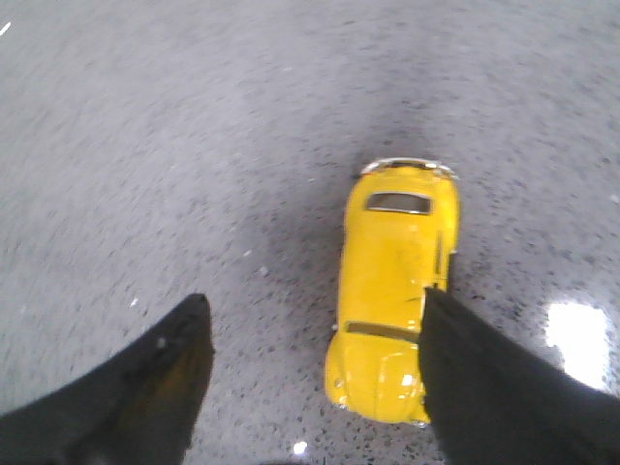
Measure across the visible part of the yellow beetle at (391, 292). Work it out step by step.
Actual size ≈ 10.7 cm
Endpoints: (375, 418), (410, 158)
Size in pixels = √((410 - 375)² + (418 - 158)²) = 262 px
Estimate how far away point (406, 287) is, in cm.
17.0
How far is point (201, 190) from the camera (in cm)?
24.4
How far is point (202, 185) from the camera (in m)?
0.244
